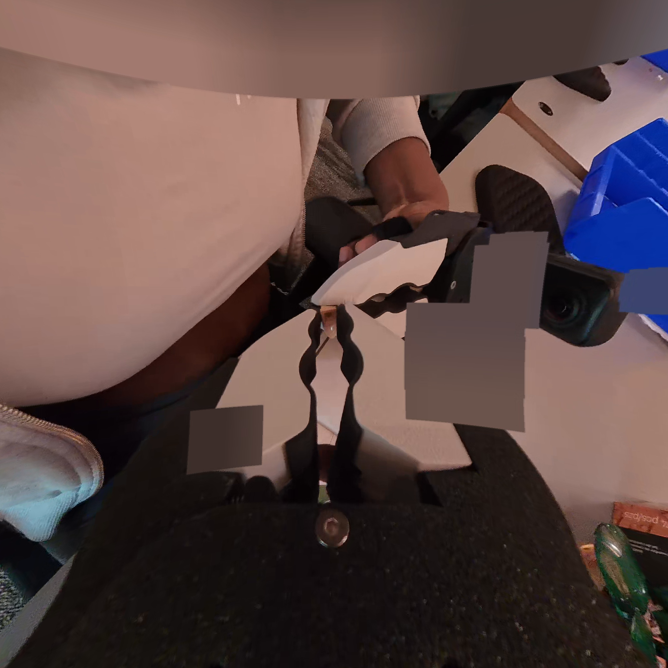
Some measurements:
Length of the straight line joining point x=213, y=128 and point x=468, y=158 (millimetres)?
Approximately 420 millimetres.
Tell me the distance from the viewpoint to the blue bin at x=625, y=209. In millimetres, please.
Approximately 332 millimetres.
How much deeper does point x=554, y=463 sit in the image than point x=213, y=128 (millimetres)?
Approximately 157 millimetres.
Identify whichever of point x=430, y=289 and the white tabletop at x=596, y=415 lies farther from the camera.
The white tabletop at x=596, y=415.
